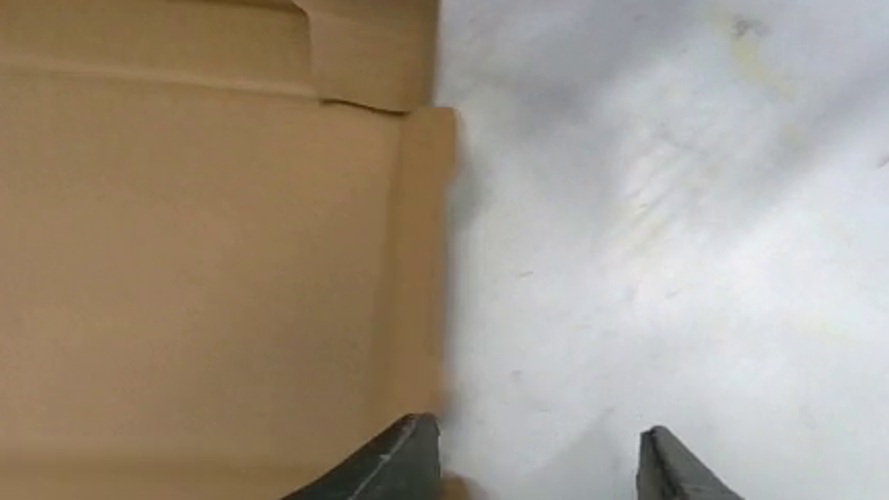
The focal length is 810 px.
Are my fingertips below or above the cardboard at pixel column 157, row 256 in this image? Below.
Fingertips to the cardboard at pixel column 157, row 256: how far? Approximately 87 mm.
